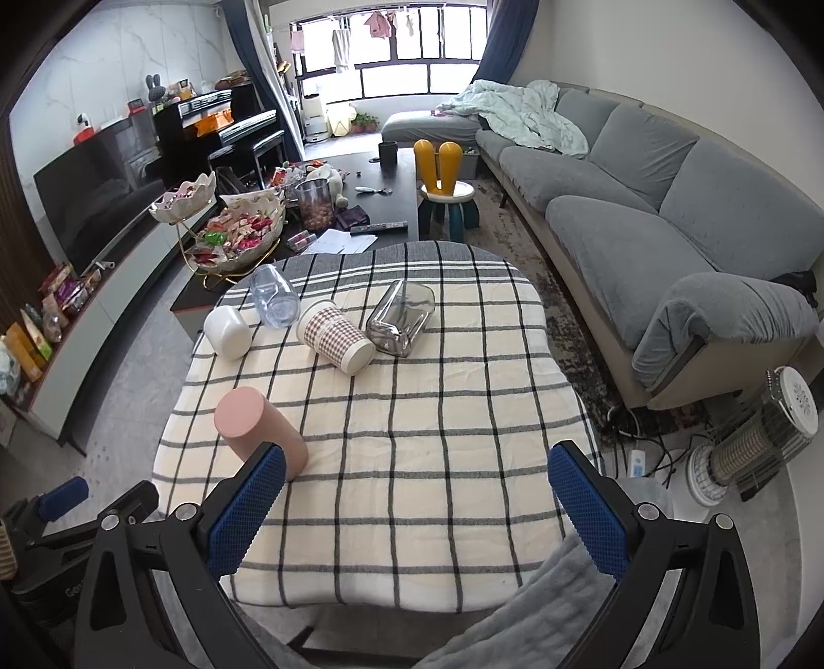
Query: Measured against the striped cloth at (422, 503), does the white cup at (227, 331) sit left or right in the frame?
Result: left
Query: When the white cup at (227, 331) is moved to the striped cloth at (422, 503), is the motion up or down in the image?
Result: down
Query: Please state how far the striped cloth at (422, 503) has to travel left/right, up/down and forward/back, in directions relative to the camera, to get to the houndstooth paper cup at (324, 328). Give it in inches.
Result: left: 4.8; up: 7.4; forward: 3.2
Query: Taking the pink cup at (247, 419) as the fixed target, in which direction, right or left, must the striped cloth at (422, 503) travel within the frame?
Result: left
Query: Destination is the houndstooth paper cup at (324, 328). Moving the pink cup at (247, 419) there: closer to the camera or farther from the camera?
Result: farther
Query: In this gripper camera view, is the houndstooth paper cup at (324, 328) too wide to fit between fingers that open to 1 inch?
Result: yes
